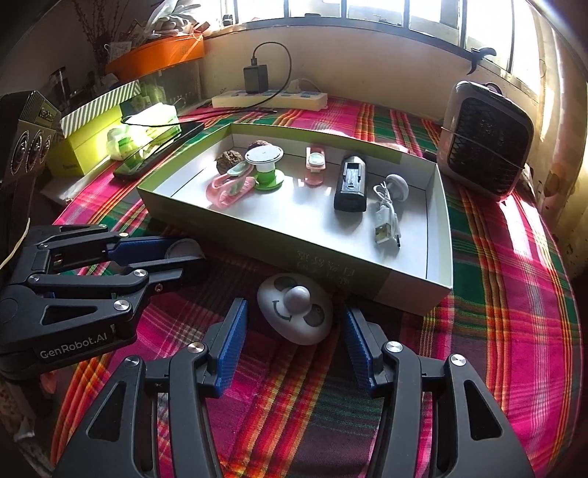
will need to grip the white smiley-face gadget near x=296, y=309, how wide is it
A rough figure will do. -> Approximately 4 centimeters.
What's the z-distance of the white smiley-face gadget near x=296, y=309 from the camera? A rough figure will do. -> The camera is 11 centimeters from the white smiley-face gadget near x=296, y=309.
